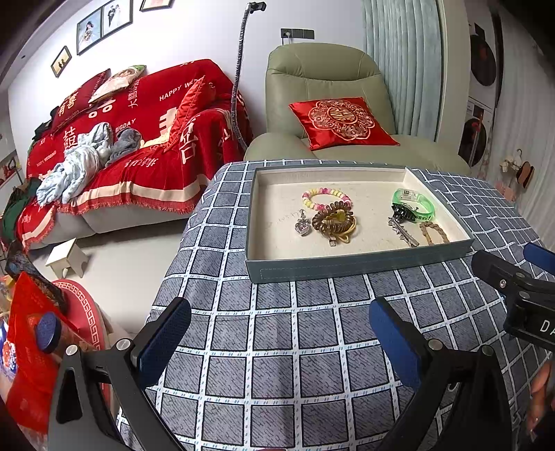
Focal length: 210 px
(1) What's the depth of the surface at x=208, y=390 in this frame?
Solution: 13.6 cm.
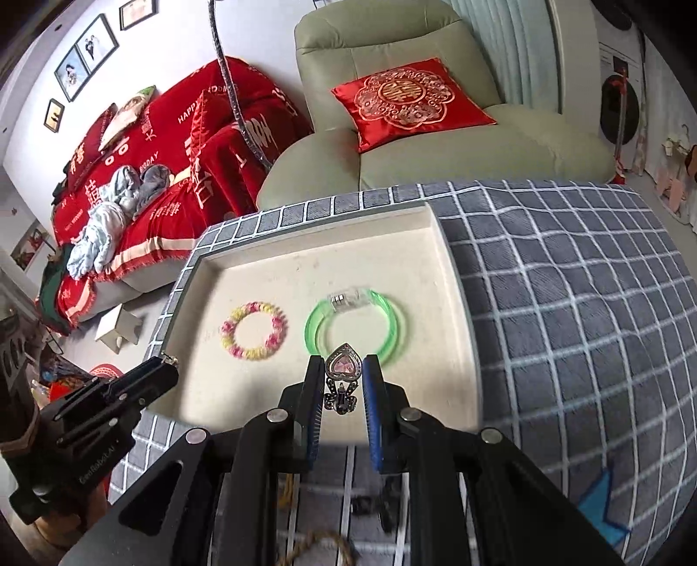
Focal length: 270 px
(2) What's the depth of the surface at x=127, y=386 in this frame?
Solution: 13.4 cm.
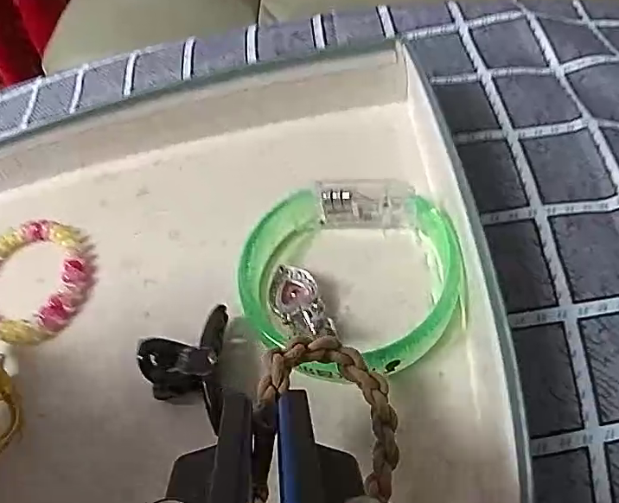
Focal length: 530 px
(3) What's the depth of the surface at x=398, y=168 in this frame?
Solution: 21.2 cm.
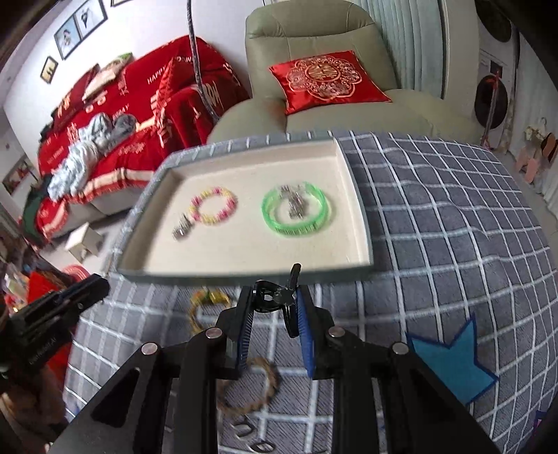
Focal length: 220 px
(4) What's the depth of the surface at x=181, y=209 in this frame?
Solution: 30.1 cm.
